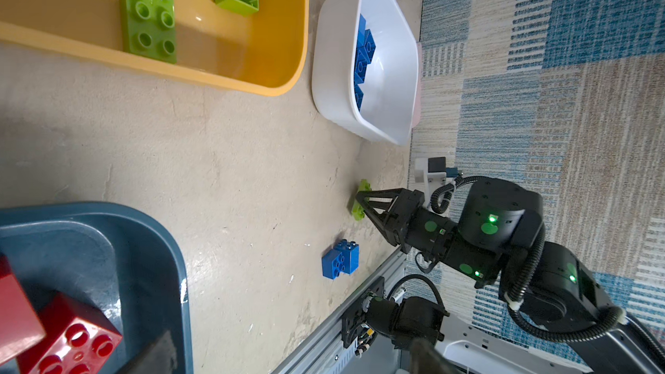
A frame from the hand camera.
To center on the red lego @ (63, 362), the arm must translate left.
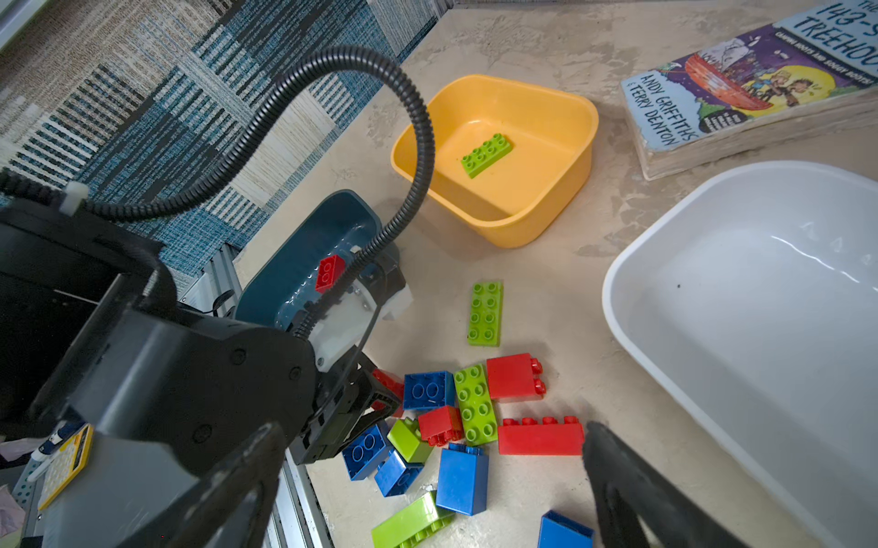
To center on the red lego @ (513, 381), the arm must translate right.
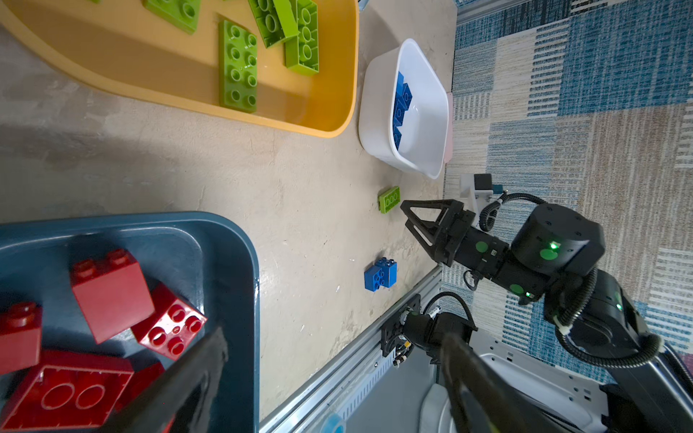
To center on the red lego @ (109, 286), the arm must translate left.
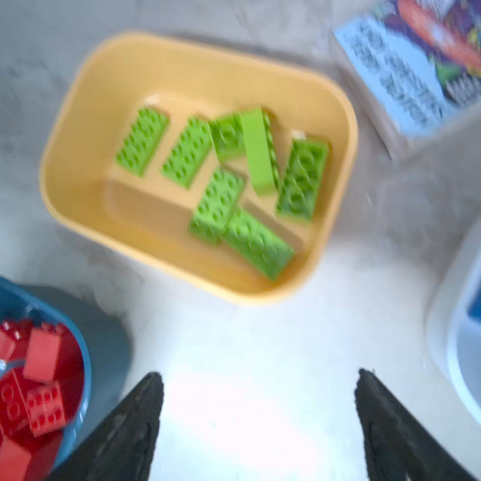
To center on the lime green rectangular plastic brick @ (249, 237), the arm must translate left.
